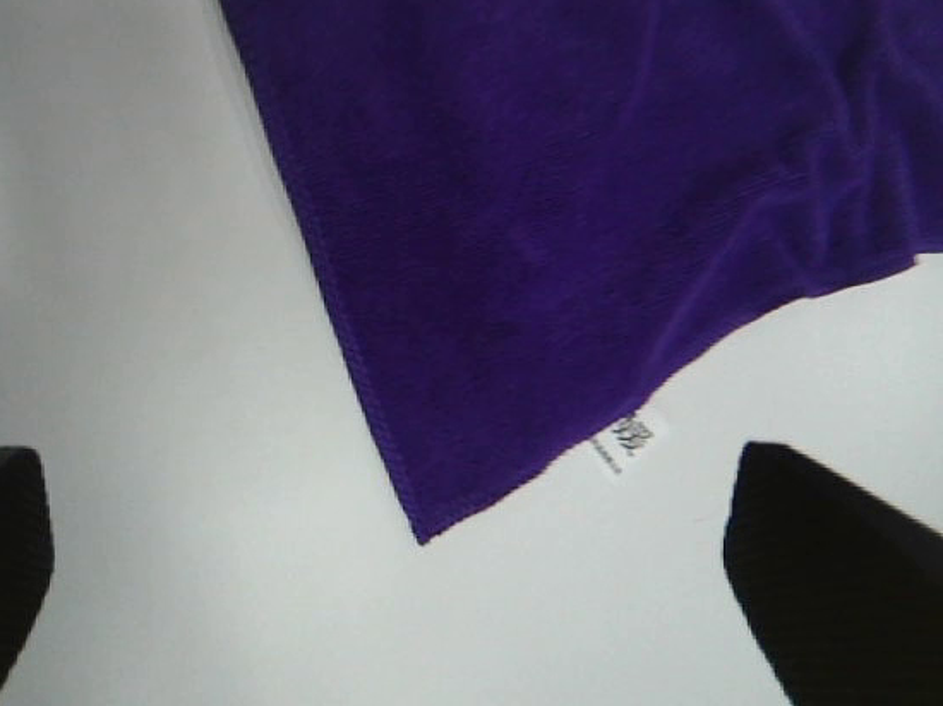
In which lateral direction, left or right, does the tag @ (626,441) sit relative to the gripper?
right
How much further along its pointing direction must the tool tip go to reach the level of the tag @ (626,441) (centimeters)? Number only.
12.8
